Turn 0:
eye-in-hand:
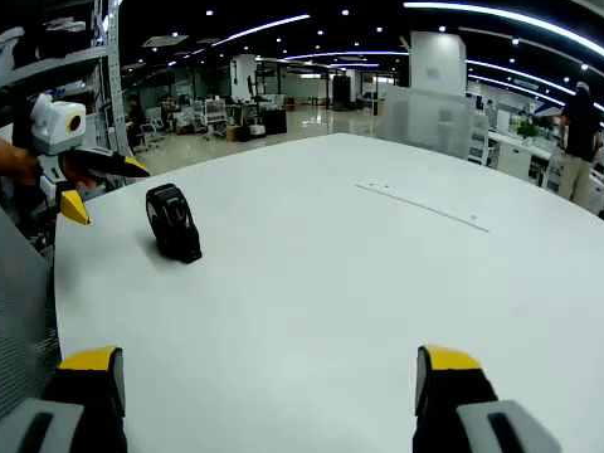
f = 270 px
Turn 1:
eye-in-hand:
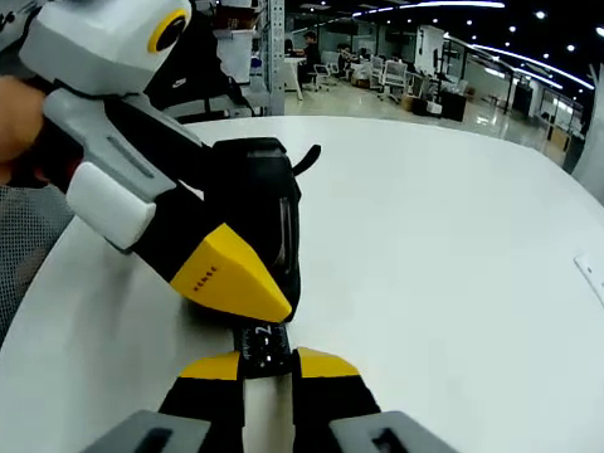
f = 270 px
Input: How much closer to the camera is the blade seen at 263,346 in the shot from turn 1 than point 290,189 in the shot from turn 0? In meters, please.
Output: 0.41 m.
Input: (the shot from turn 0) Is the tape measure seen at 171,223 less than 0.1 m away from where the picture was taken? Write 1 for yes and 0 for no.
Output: 0
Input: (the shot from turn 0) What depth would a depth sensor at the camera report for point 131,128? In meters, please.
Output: 3.90 m.
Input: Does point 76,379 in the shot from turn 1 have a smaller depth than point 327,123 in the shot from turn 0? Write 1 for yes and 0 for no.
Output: 1
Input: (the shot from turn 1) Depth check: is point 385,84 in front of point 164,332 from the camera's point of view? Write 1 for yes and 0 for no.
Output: 0
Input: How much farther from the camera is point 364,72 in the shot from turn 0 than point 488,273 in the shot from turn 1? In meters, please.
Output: 5.11 m.
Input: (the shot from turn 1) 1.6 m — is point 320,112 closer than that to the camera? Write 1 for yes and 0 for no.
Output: 0
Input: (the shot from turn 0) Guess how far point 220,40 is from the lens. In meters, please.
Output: 4.69 m.
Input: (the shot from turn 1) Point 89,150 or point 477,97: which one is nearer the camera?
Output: Point 89,150.
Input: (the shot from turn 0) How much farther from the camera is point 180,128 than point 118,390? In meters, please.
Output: 4.90 m.
